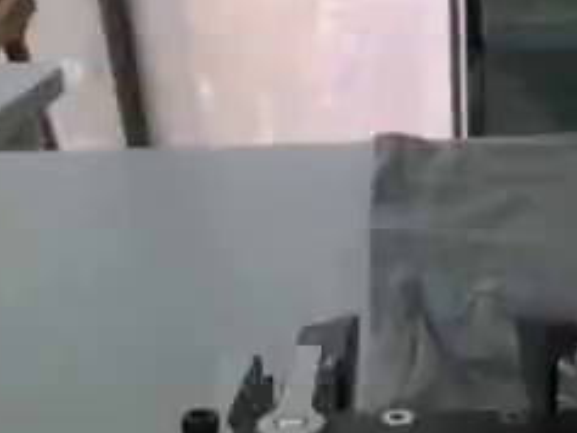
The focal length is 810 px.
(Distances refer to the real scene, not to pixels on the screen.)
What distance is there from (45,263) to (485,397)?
0.216m

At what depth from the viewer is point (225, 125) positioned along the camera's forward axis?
1761 millimetres

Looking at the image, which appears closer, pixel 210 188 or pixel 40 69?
pixel 210 188

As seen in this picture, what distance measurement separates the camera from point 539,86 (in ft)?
4.351

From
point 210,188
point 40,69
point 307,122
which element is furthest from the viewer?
point 307,122

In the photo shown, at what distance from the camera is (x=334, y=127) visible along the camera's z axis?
5.566 feet

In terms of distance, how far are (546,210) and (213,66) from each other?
1398 millimetres

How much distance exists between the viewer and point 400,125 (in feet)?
5.418

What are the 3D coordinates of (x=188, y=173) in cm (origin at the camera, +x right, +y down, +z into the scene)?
(-5.4, -2.5, 46.0)

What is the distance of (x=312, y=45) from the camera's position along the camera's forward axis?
162.8 centimetres

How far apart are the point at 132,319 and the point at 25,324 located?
0.044 m

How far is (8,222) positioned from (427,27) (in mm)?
1250

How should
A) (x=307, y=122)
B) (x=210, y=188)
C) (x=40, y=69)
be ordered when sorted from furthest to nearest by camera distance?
(x=307, y=122), (x=40, y=69), (x=210, y=188)

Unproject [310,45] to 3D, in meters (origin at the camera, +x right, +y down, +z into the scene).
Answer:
(0.048, -0.353, 1.629)

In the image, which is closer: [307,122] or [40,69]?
[40,69]

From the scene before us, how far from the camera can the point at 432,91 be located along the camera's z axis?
1604mm

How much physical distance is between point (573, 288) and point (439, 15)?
4.255ft

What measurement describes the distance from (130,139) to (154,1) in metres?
0.318

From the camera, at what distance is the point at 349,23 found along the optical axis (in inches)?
62.49

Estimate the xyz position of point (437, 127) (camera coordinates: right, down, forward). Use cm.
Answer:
(31.1, -18.6, 164.1)

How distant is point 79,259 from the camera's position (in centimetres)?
38.5

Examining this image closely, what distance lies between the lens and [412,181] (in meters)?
0.416
